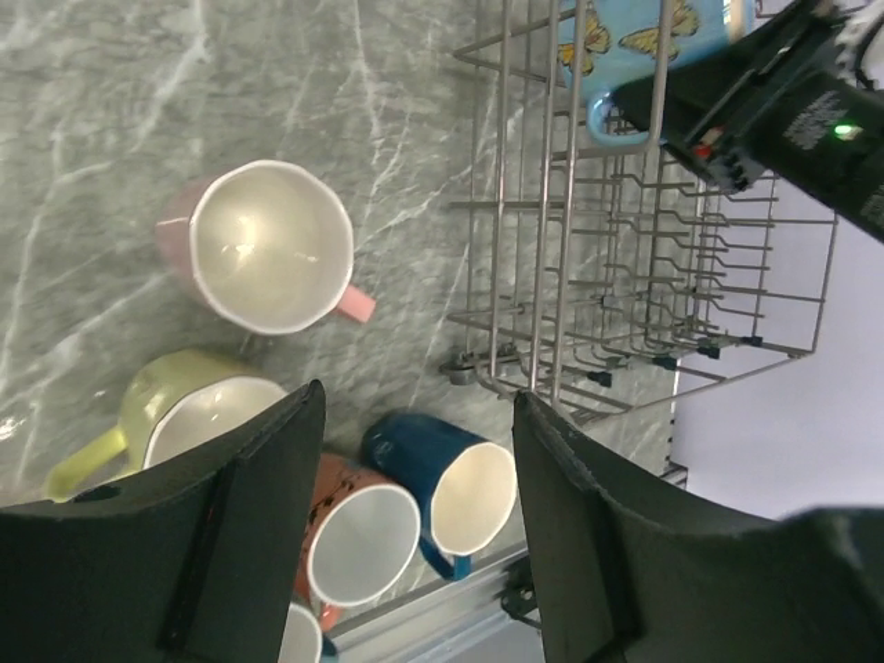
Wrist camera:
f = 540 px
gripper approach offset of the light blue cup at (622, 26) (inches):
11.6
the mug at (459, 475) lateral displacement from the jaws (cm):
right 1.9
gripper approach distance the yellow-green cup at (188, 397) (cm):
5.2
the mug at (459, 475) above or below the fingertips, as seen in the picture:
below
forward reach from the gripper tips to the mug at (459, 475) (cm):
8.9
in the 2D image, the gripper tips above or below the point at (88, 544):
above
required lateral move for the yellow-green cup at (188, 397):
left
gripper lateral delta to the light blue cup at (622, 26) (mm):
right 119
